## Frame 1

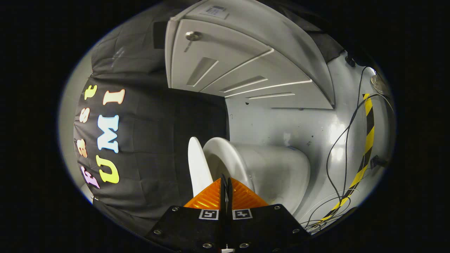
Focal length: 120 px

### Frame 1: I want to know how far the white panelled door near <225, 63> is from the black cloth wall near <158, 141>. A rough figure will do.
Straight line: 1.00 meters.

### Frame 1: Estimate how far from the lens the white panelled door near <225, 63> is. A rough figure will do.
It's 0.18 meters away.

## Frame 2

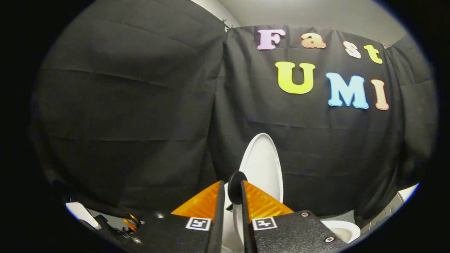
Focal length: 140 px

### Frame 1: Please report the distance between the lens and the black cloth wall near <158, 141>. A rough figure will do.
I'd say 0.91 meters.

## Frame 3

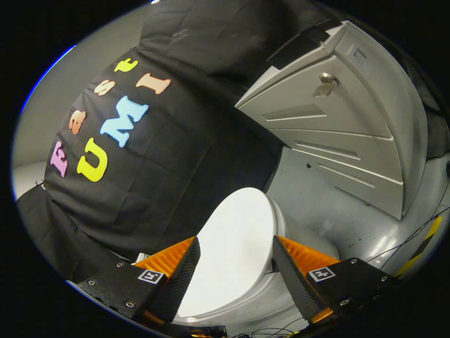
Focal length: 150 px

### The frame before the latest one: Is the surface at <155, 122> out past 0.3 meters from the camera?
yep

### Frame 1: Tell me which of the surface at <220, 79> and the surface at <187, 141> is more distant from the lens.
Looks like the surface at <187, 141>.

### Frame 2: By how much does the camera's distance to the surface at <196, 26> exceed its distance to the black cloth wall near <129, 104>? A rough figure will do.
About 0.24 meters.

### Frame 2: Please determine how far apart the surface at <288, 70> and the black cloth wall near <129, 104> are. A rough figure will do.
Around 1.17 meters, point to point.

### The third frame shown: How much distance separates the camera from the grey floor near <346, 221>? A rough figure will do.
Somewhere near 0.45 meters.

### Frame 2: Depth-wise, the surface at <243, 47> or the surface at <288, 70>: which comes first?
The surface at <288, 70> is closest.

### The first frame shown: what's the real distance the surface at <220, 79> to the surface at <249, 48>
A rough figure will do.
I'd say 0.17 meters.

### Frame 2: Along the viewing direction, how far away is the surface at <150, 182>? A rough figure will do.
0.76 meters from the camera.

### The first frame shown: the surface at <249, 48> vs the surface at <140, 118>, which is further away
The surface at <140, 118> is farther.

